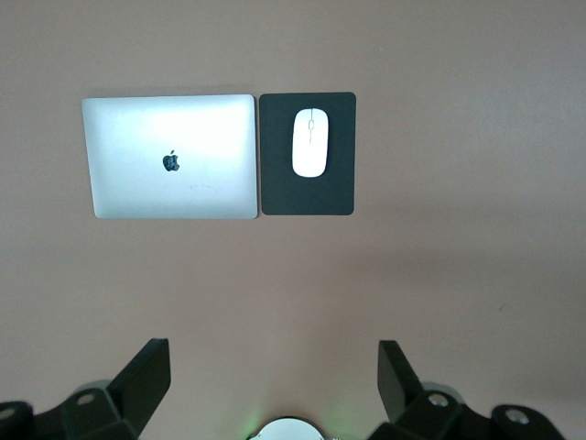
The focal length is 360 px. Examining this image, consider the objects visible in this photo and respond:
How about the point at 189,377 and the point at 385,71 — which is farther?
the point at 189,377

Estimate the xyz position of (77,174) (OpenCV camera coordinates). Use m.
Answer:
(-0.400, -0.090, 0.644)

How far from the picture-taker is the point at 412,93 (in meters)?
0.588

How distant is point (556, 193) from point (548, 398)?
0.399 meters

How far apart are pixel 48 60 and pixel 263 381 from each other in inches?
27.75

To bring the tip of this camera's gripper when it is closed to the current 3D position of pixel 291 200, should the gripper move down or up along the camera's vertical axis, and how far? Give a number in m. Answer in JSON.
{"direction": "up", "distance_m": 0.104}

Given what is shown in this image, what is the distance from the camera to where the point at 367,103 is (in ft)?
1.951

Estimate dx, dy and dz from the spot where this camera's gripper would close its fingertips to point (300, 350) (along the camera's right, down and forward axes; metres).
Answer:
(0.020, 0.184, 0.526)

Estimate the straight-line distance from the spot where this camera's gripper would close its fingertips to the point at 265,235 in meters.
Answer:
0.488

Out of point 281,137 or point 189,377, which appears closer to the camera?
point 281,137

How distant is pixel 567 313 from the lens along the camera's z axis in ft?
2.125

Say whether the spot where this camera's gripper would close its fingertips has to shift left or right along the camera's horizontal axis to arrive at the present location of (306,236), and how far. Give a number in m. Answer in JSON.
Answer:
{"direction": "right", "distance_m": 0.029}

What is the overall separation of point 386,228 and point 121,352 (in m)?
0.578

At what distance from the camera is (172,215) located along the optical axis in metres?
0.648

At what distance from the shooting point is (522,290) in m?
0.644

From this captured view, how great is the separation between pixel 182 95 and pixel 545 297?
0.742m

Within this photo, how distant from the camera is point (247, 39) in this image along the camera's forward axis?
0.585 m

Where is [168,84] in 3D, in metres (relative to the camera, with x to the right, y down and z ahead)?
(-0.219, -0.238, 0.605)

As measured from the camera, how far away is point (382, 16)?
1.862 feet

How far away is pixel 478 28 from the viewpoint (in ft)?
1.850

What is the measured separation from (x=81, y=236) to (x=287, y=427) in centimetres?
55.1

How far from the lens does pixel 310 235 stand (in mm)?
644

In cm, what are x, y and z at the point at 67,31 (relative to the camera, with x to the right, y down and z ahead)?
(-38.8, -32.6, 59.7)

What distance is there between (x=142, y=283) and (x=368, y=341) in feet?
1.471

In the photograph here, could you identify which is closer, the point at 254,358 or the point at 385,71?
the point at 385,71
